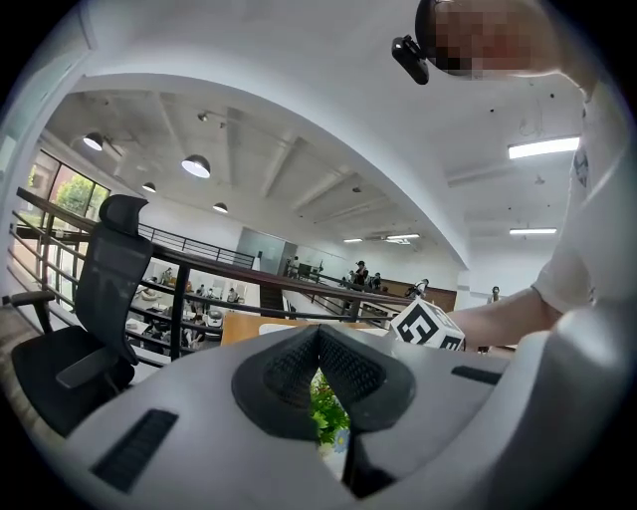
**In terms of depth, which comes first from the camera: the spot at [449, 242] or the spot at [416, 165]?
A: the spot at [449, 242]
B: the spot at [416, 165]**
B

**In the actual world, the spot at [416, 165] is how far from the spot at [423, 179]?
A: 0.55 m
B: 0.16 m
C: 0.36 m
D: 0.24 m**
D

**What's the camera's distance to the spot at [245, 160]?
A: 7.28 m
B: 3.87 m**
B

